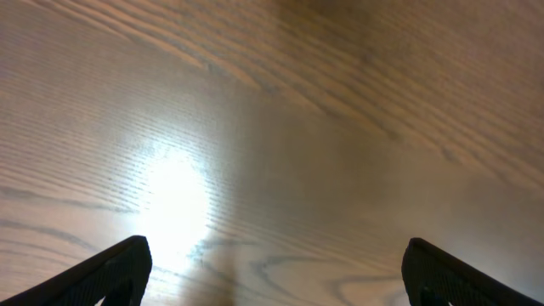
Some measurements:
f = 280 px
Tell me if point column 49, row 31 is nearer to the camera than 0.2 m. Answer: no
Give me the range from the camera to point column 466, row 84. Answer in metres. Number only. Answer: 0.324
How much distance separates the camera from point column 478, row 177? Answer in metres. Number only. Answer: 0.364
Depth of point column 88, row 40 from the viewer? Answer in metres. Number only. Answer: 0.263
